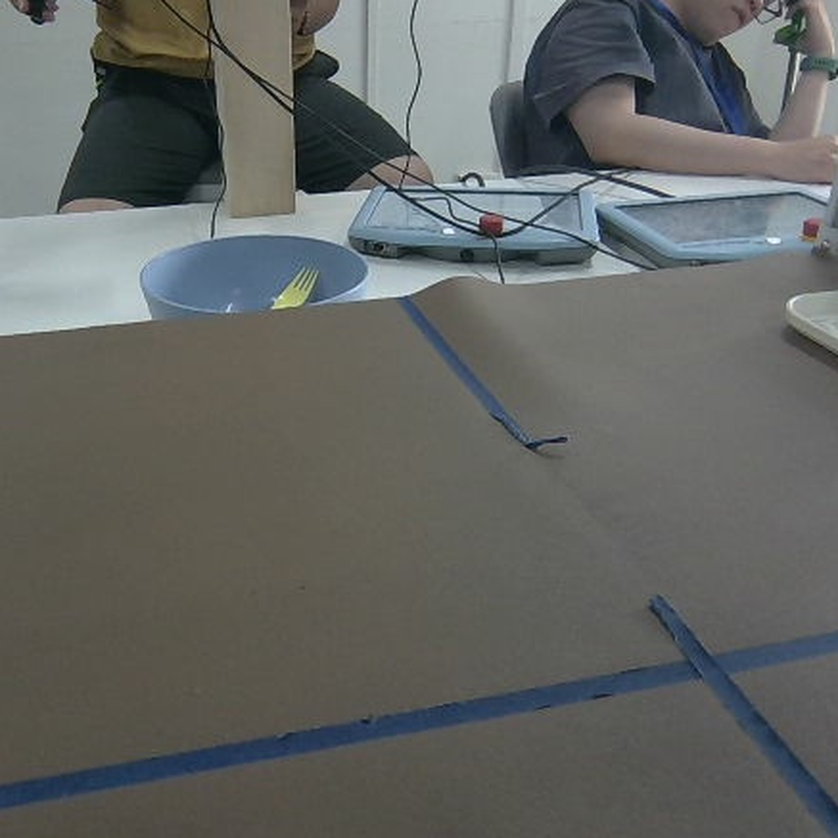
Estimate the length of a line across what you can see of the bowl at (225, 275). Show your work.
Actual size ≈ 19.6 cm
Edges: (140, 282), (366, 264)
Apparent size = √((366 − 140)² + (282 − 264)²) = 227 px
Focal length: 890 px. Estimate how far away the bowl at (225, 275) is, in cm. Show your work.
Depth = focal length × actual size ÷ apparent size = 890 × 19.6 ÷ 227 = 76.8 cm
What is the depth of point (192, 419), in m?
0.526
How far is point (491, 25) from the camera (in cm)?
249.9
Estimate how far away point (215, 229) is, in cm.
118.1
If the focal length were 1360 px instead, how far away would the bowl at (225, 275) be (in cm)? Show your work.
Depth = focal length × actual size ÷ apparent size = 1360 × 19.6 ÷ 227 = 117.4 cm
